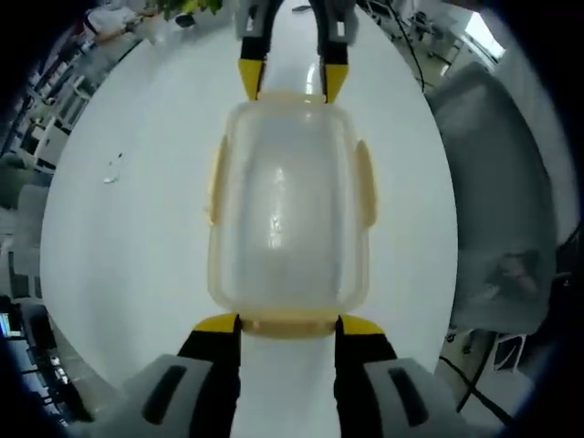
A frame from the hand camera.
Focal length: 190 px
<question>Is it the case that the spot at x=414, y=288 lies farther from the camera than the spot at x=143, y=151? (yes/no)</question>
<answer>no</answer>
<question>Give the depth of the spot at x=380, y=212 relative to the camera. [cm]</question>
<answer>~21.6cm</answer>
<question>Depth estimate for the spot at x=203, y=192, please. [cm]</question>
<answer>~22.6cm</answer>
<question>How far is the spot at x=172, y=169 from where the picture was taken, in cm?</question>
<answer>~23.4cm</answer>
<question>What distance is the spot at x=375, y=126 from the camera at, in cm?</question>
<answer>~23.9cm</answer>
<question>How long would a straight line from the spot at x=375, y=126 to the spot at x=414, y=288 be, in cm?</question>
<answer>~23.5cm</answer>
